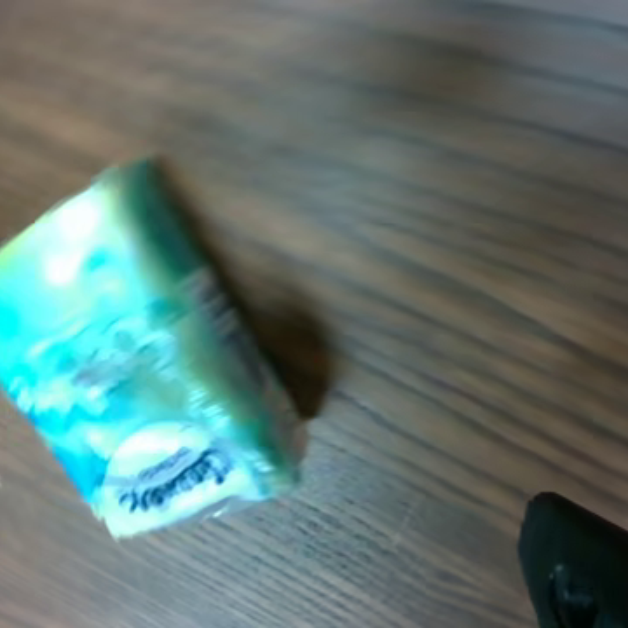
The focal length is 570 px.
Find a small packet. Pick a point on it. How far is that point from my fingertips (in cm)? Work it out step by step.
Where the fingertips would meet: pixel (251, 519), depth ≈ 9.5 cm
Small packet: pixel (89, 311), depth ≈ 10.9 cm
Forward = object depth − fingertip depth = 10.9 − 9.5 = 1.4 cm
Right of the fingertips ≈ -3.1 cm
Down from the fingertips ≈ -3.5 cm
Total distance = √(forward² + right² + down²) = √(1.4² + (-3.1)² + (-3.5)²) = 4.9 cm
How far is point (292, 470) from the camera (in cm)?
12.0
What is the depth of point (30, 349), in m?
0.12
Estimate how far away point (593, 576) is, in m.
0.07
